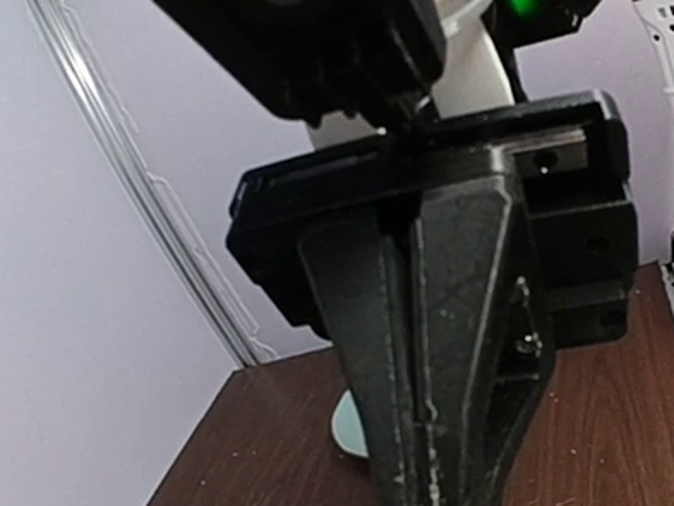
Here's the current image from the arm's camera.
Work out how much farther the spot at pixel (493, 91) lies from the camera than the spot at pixel (156, 2) does. Roughly is fine.
About 0.05 m.
Work out how much farther the spot at pixel (337, 393) lies from the camera than the spot at pixel (319, 247) does. Roughly is fine.
About 0.63 m.
Work out how much farther the spot at pixel (9, 48) lies from the camera than the spot at pixel (443, 282) does. Roughly is fine.
About 0.66 m.
How far back from the lens is the spot at pixel (114, 350)? Roughly is fine.
About 0.79 m.
Could you work out the distance between the spot at pixel (337, 393) and the spot at pixel (114, 350)? Roughly is fine.
About 0.33 m.
How far is the spot at pixel (443, 282) located from the spot at pixel (319, 247)? Roughly is fine.
About 0.03 m.
